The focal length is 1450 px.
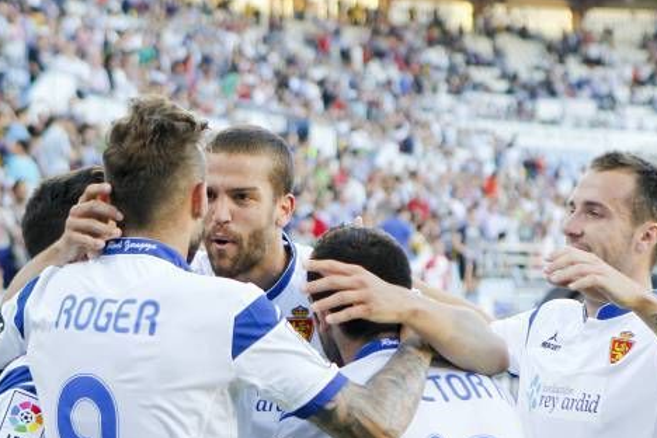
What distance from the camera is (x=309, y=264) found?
3.30 m

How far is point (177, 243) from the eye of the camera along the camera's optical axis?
320cm

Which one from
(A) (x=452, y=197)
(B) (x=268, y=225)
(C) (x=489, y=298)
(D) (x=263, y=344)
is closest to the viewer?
(D) (x=263, y=344)

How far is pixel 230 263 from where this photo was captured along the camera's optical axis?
400 cm

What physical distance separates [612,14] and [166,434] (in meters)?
52.4

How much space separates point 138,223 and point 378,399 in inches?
25.7

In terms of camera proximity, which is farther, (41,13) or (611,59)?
(611,59)

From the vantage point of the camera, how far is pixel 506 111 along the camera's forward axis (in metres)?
41.2

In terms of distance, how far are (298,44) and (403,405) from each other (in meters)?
36.3

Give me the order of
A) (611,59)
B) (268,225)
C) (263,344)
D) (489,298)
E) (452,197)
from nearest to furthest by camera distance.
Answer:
1. (263,344)
2. (268,225)
3. (489,298)
4. (452,197)
5. (611,59)

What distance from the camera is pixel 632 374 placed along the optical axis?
400cm

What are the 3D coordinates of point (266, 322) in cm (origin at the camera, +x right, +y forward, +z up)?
(-13, 302, -22)

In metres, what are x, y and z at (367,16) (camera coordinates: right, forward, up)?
(1.20, 45.66, 6.34)

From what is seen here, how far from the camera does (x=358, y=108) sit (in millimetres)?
34199

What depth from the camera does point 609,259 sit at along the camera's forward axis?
4.09m

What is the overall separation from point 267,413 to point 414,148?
92.2ft

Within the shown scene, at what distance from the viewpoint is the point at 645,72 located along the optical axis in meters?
48.5

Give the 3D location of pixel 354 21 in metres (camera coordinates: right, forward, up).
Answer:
(0.79, 45.10, 6.09)

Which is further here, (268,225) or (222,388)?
(268,225)

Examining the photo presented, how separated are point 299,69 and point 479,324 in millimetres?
32013

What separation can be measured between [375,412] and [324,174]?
2136cm

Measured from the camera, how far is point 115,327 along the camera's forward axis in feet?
9.88

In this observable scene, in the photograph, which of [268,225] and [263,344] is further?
[268,225]
